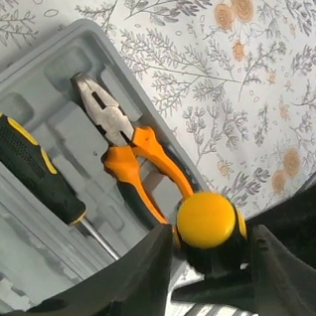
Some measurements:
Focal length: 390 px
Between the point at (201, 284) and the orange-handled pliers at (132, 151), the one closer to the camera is the point at (201, 284).
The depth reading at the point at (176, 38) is 37 cm.
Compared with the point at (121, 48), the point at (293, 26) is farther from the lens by 18 cm.
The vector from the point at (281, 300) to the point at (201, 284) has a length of 10 cm.
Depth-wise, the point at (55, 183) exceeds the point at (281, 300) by 18 cm.
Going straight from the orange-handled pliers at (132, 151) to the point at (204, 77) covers 12 cm.
